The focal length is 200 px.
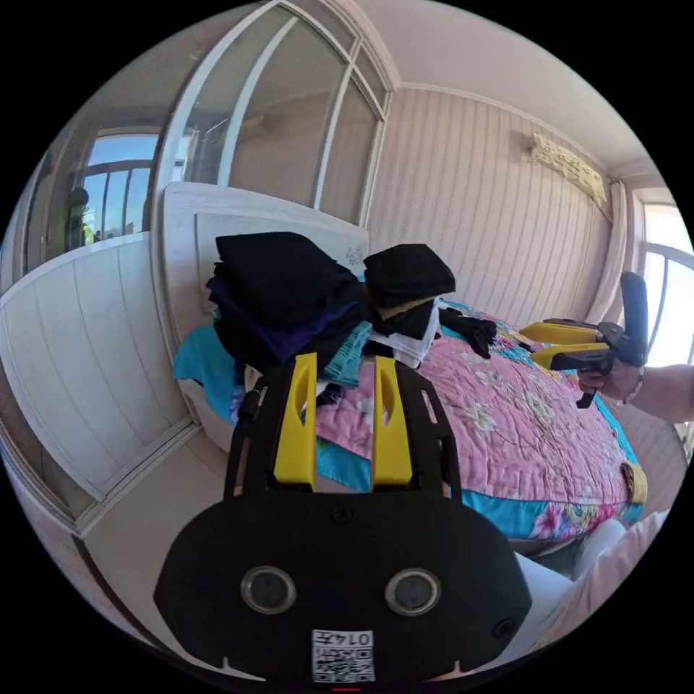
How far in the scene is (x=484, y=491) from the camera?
1.176 ft

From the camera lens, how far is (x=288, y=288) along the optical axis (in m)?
0.37

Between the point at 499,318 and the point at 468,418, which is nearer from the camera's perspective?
the point at 468,418

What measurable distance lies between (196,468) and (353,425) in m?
0.95

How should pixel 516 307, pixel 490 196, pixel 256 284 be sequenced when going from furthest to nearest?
1. pixel 516 307
2. pixel 490 196
3. pixel 256 284

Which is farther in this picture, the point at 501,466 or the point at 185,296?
the point at 185,296

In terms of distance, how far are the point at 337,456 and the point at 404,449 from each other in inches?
16.69

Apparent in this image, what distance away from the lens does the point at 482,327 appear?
1204 millimetres

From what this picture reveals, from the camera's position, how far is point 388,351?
0.68m

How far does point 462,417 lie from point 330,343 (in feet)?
1.45

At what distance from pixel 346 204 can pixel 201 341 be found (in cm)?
181.1

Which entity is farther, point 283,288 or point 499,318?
point 499,318

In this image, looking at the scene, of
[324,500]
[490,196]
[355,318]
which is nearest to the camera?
[324,500]

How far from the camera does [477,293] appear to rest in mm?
2015

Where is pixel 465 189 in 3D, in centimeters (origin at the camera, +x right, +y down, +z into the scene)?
(124.1, -175.1, 151.4)

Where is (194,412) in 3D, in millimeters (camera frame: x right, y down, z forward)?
(-860, 320, 918)

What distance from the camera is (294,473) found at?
2.43 inches

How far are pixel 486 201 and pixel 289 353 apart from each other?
2536 millimetres

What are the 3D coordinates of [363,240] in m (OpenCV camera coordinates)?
(0.167, -1.211, 1.958)

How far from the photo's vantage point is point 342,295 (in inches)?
18.88

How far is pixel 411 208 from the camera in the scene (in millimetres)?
1825

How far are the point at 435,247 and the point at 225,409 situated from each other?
2383 mm

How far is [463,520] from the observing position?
0.04m
